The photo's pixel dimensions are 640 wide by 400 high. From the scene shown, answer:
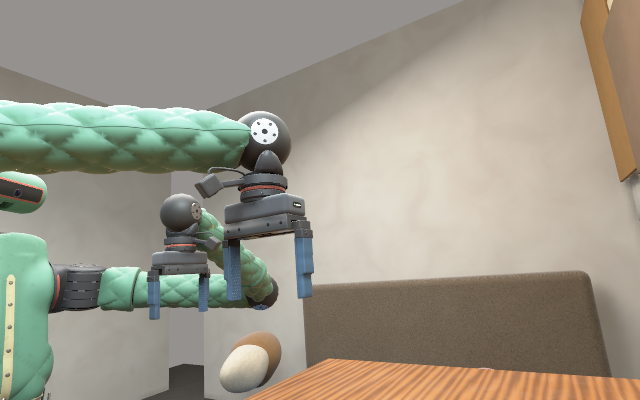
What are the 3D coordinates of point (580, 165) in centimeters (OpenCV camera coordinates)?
(153.2, -20.3, 207.4)

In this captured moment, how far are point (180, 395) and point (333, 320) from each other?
2.031 meters

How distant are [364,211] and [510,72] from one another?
137.5cm

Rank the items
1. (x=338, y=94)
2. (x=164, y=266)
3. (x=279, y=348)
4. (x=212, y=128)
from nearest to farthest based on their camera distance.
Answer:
1. (x=212, y=128)
2. (x=164, y=266)
3. (x=279, y=348)
4. (x=338, y=94)

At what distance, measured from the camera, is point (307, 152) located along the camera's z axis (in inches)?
122.82

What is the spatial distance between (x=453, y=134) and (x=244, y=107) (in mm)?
2109

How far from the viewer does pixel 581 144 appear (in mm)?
2085

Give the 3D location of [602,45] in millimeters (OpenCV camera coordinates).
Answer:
(1413, -773, 1764)

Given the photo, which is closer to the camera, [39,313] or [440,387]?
[440,387]

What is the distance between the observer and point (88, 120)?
0.418 m

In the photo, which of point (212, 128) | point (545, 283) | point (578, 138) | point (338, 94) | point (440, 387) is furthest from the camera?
point (338, 94)

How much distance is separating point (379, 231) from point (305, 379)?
5.820 ft

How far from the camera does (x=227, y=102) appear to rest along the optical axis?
3.757 m

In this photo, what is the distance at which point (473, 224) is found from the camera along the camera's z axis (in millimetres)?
2334

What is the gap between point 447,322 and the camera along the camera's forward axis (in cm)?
216.9

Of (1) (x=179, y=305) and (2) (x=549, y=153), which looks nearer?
(1) (x=179, y=305)

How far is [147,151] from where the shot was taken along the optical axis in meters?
0.433

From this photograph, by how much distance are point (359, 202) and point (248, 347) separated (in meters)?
1.319

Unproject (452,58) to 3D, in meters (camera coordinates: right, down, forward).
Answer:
(0.961, -1.026, 2.557)

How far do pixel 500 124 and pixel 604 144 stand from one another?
56.6 centimetres

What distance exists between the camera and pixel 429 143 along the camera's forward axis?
2.561 metres

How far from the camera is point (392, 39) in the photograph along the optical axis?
2.831 metres

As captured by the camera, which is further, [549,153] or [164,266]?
[549,153]
